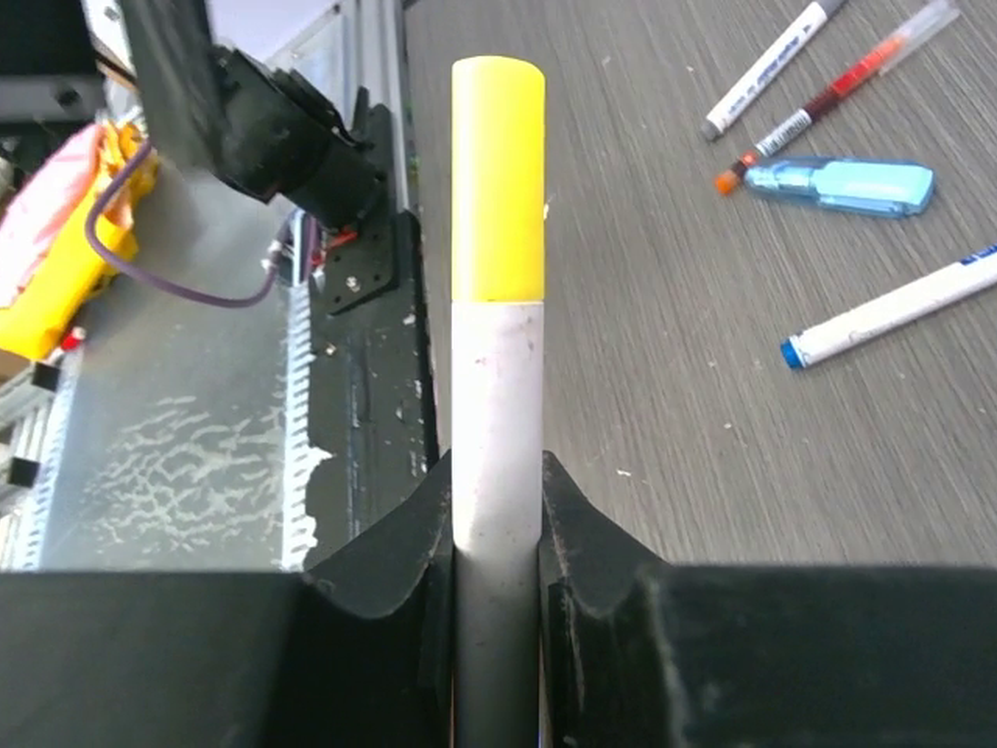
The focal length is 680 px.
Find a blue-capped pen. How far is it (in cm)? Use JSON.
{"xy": [955, 284], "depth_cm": 28.4}
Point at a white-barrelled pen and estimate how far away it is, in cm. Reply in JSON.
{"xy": [497, 405], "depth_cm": 8.4}
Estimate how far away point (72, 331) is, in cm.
76.3
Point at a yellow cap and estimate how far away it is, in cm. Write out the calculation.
Location: (497, 179)
Opposite edges: (498, 56), (498, 303)
Apparent size = 303 - 56 = 247 px
Physical size ≈ 2.9 cm
Depth = focal length · physical size / apparent size = 680 · 2.9 / 247 = 8.0 cm
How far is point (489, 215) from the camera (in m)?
0.082
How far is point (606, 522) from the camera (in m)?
0.099
